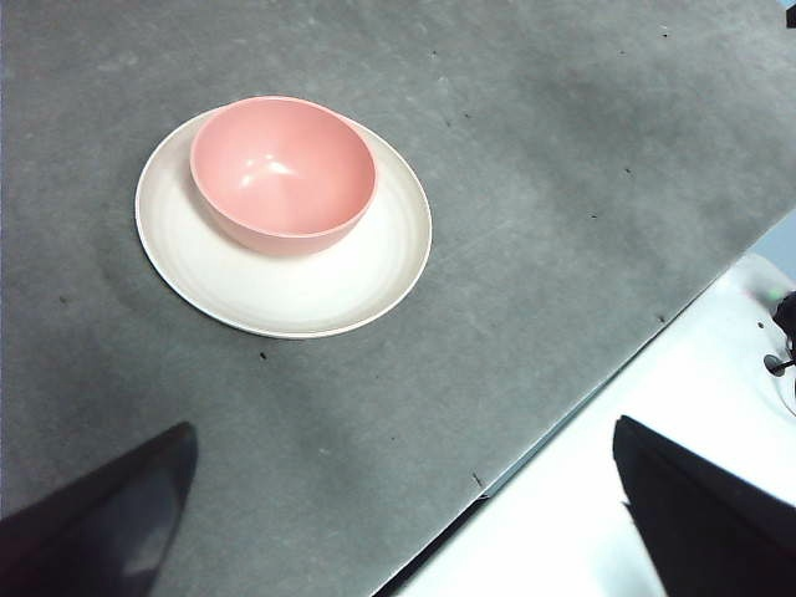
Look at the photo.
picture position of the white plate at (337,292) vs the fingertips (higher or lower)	Higher
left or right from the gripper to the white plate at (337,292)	Left
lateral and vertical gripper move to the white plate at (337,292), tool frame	Left by 5.0 centimetres; down by 6.4 centimetres
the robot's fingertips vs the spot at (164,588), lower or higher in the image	Higher
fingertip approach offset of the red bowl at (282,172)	33.0 centimetres
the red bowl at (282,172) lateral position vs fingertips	Left by 9.5 centimetres
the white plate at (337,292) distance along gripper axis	26.8 centimetres
